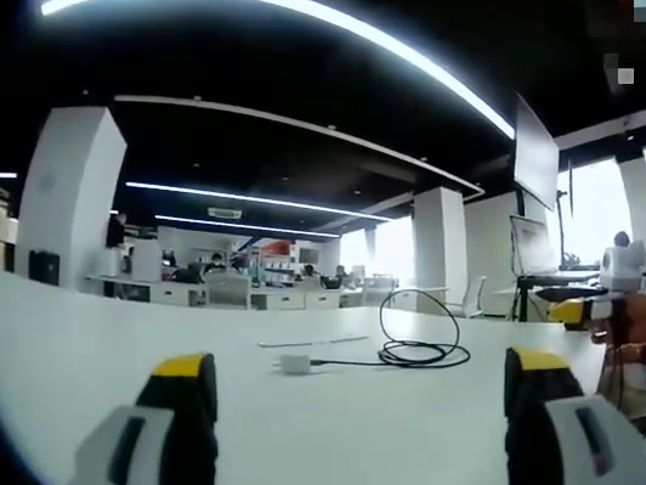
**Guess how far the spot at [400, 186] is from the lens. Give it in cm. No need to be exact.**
approx. 546 centimeters

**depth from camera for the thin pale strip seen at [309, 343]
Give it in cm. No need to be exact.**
approx. 61 centimeters

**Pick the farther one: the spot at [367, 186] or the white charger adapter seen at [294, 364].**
the spot at [367, 186]

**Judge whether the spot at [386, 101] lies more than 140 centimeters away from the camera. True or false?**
true

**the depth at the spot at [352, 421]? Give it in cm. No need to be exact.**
approx. 25 centimeters

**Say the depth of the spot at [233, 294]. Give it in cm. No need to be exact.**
approx. 233 centimeters

